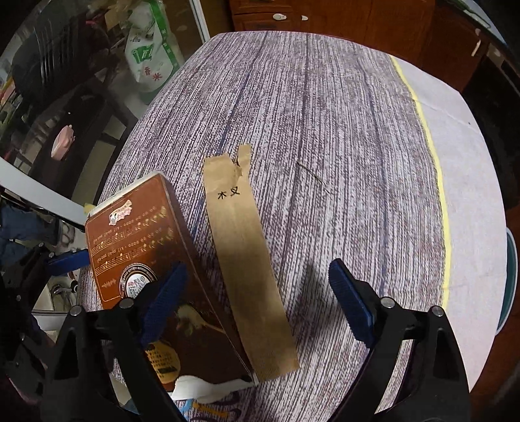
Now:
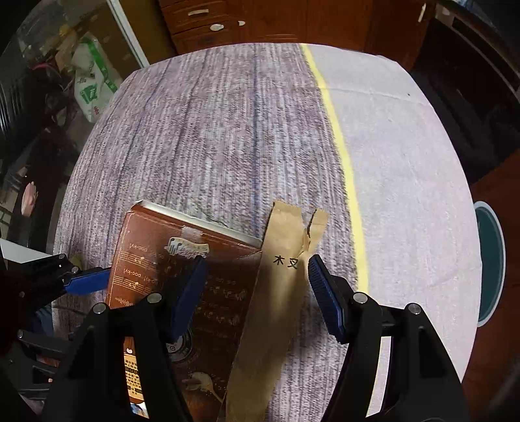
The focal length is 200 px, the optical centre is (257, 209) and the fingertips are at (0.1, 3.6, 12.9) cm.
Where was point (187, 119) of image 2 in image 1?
[308, 88]
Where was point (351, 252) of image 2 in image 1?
[442, 234]
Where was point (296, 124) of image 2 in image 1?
[402, 123]
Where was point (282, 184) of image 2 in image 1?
[400, 169]
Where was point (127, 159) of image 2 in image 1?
[237, 107]
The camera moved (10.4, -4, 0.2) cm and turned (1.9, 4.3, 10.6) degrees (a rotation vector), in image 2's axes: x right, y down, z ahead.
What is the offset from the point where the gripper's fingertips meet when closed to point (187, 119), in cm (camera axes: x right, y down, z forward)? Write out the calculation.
Match in image 1: (308, 88)
Lens distortion: too large to triangulate
Depth ≈ 21.8 cm
Right of the camera ≈ -8.6 cm
Down from the camera ≈ -11.1 cm
From the fingertips = (right, down, depth) - fingertips = (-8.6, -11.1, 21.8) - (0.1, 3.6, 12.9) = (-8.7, -14.7, 8.9) cm
Would the fingertips close on that exact spot? no
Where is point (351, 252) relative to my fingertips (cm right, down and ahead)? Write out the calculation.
Match in image 1: (442, 234)
Lens distortion: too large to triangulate
Depth ≈ 15.1 cm
Right of the camera ≈ 7.8 cm
Down from the camera ≈ 3.6 cm
From the fingertips = (right, down, depth) - fingertips = (7.8, 3.6, 15.1) - (0.1, 3.6, 12.9) = (7.7, 0.0, 2.2) cm
Would the fingertips close on that exact spot? no
